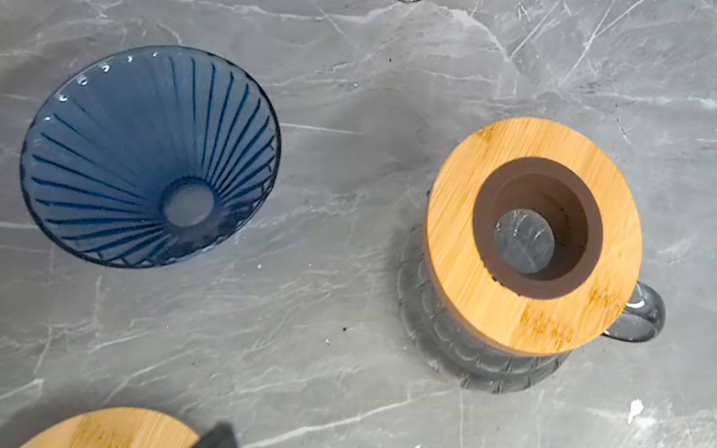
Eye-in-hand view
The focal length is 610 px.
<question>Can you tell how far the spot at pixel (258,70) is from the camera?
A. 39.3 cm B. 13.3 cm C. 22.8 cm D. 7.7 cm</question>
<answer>A</answer>
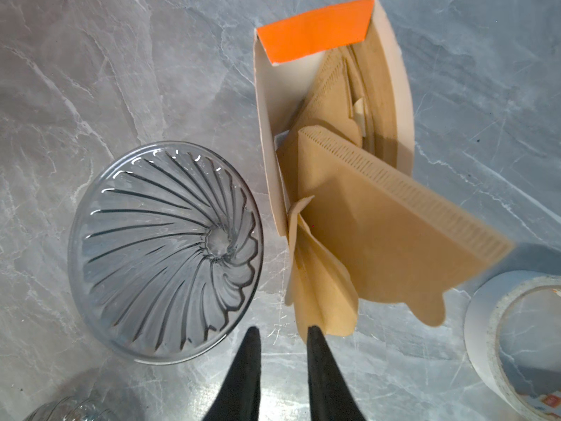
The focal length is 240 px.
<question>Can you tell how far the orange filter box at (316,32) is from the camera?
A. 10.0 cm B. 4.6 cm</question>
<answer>A</answer>
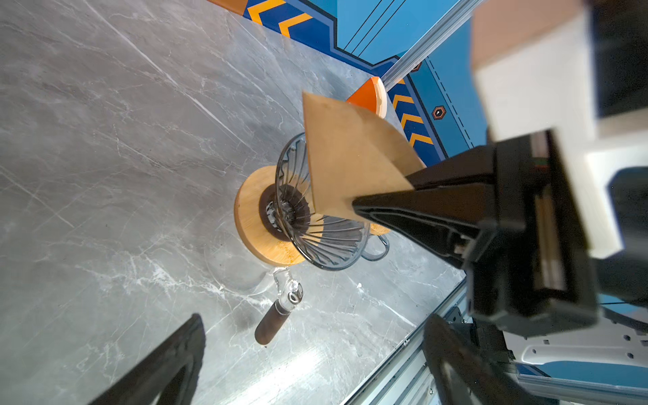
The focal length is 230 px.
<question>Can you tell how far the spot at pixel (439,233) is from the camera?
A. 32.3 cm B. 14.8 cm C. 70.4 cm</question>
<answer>B</answer>
